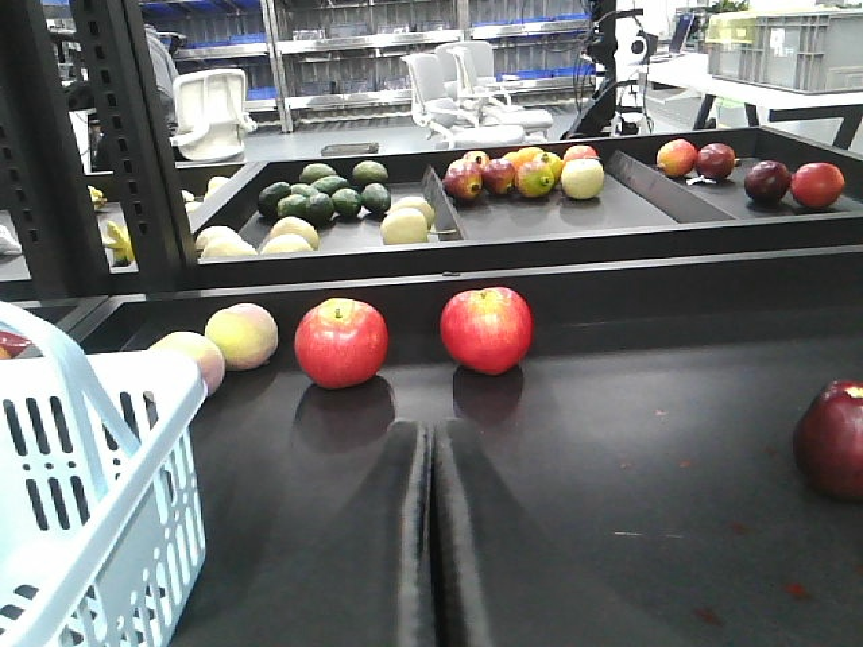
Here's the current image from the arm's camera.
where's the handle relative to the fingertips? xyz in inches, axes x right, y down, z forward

(-6.3, 0.2, 7.4)

